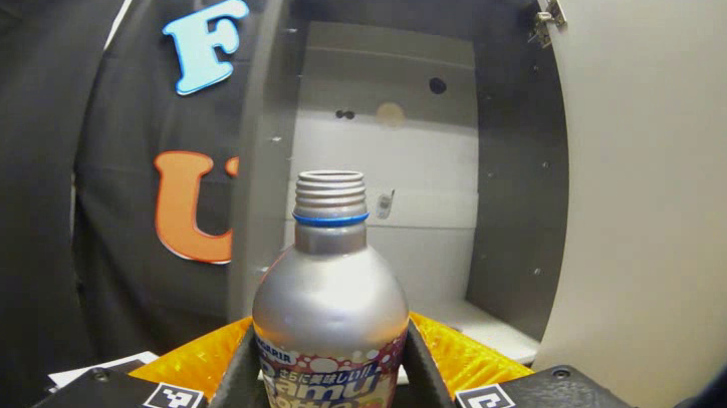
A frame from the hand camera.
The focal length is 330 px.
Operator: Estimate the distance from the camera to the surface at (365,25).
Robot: 559 mm.
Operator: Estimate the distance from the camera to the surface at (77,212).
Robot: 594 mm.
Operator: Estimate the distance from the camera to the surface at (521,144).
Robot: 435 mm.
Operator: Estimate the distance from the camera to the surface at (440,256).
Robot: 556 mm.
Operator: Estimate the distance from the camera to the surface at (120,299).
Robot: 625 mm.
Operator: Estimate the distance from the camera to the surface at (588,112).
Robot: 280 mm.
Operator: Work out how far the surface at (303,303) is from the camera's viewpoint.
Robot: 98 mm.
